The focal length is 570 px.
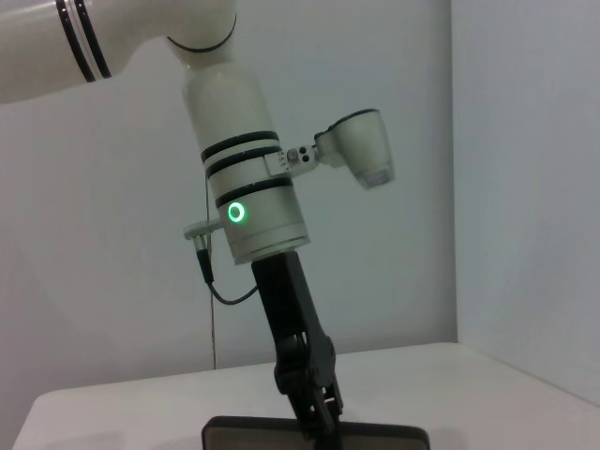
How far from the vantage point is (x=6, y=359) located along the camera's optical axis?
73.8 centimetres

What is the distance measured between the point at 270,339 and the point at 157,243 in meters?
0.21

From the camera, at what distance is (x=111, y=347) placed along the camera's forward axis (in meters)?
0.77

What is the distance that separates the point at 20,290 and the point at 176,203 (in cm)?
22.4

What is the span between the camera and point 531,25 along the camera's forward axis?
696 millimetres

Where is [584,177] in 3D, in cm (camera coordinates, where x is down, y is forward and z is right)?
(-5.4, 63.8, 31.0)

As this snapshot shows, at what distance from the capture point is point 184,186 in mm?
771

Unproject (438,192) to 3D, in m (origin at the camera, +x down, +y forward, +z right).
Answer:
(-0.052, 0.869, 0.202)

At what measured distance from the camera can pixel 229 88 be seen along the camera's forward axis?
40.0 cm

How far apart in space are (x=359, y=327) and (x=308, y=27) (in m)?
0.44

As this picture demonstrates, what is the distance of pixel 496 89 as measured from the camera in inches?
30.00

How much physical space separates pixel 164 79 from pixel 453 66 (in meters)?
0.42

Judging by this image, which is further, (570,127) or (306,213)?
(306,213)

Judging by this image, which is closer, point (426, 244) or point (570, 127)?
point (570, 127)

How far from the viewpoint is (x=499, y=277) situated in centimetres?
78.5

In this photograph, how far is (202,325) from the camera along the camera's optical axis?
79.6cm
